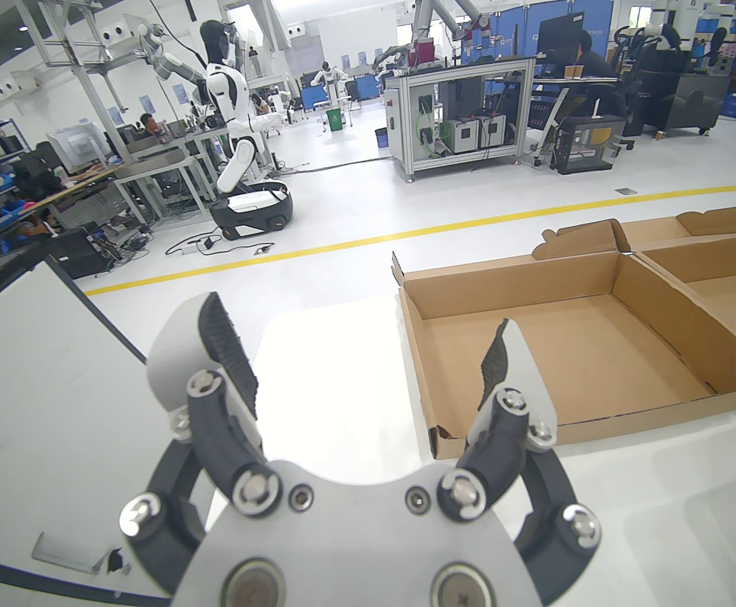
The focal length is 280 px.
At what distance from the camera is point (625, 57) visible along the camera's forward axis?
2471mm

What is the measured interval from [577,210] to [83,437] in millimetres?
2667

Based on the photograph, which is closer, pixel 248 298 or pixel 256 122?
pixel 248 298

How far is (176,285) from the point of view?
2.102 m

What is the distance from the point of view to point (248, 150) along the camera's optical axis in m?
2.209

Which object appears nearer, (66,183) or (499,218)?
(499,218)

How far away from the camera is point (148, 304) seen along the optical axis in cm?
197.0

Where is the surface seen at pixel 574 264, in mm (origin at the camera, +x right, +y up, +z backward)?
(308, 61, -381)

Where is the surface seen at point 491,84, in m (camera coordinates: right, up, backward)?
(1.555, 2.612, -3.065)

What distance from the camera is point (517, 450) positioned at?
0.072 meters

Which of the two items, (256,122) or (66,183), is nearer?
(256,122)

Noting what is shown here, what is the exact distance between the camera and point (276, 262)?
2.055 meters

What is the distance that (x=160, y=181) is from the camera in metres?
3.426

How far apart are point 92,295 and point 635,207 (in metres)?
4.364

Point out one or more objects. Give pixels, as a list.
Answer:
- blue partition [593,34]

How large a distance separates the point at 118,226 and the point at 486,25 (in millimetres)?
4647

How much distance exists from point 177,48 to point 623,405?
16.829 ft

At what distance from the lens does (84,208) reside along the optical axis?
2.758m
